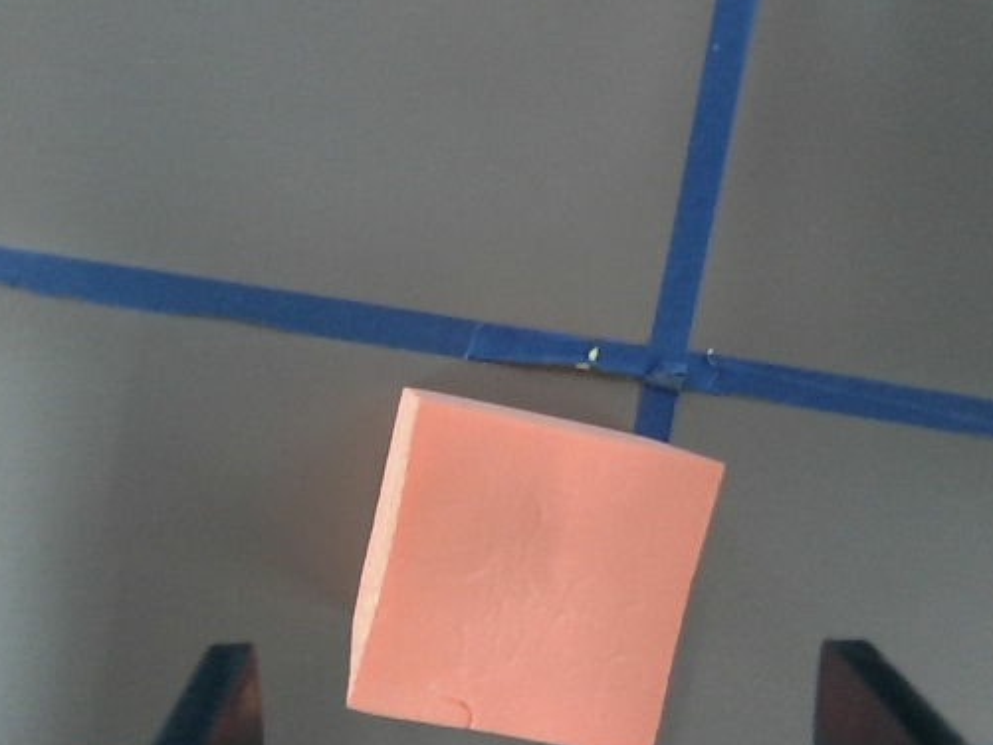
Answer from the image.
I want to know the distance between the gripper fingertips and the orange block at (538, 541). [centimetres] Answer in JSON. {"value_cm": 2.5}
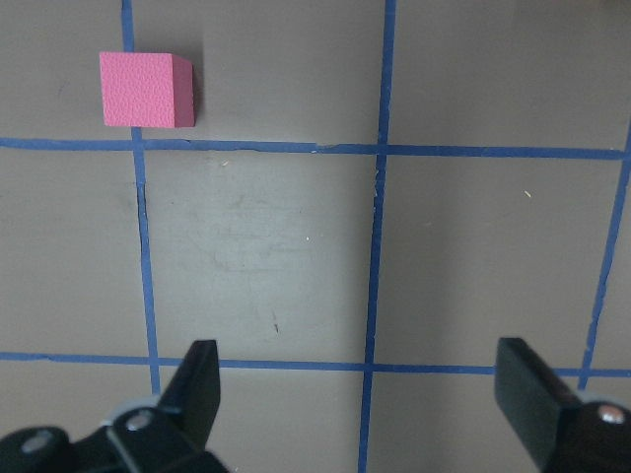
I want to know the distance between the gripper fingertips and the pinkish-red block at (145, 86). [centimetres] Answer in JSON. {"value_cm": 31.8}
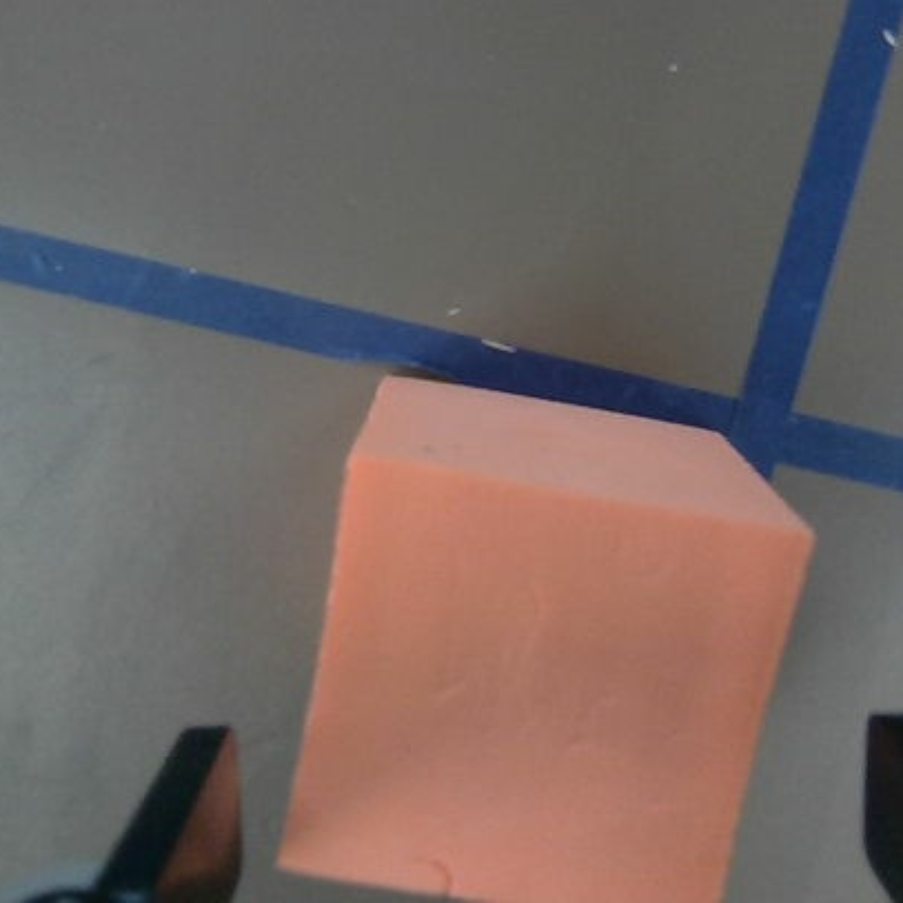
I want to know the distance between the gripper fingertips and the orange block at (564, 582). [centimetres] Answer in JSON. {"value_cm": 4.2}
